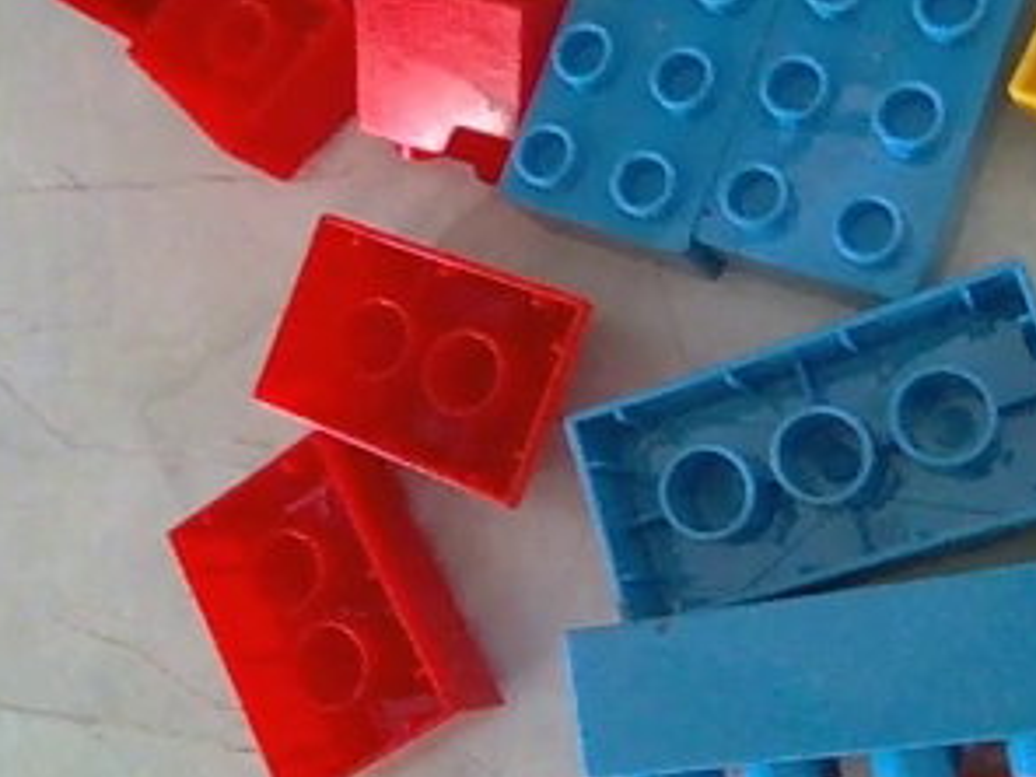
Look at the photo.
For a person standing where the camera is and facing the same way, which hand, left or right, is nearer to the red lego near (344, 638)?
Left.
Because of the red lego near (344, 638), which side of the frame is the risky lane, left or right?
Left.
